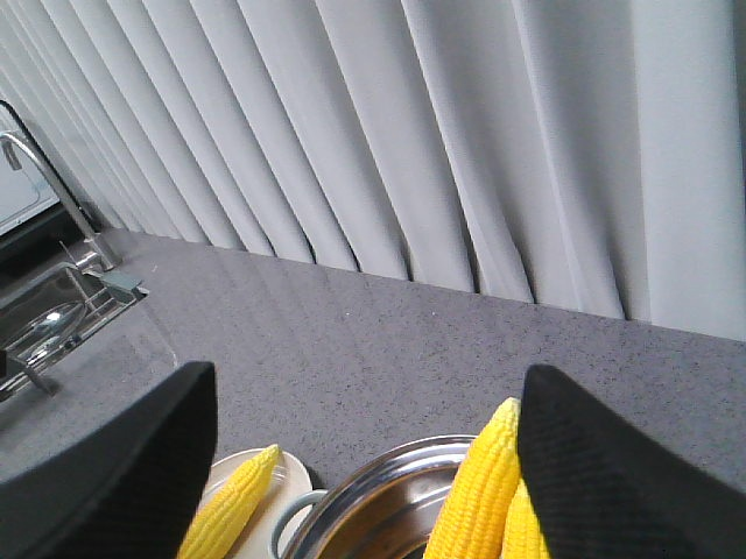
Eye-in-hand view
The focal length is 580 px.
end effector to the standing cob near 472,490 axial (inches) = 8
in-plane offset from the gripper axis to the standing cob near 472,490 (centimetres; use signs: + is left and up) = [-7, -21]
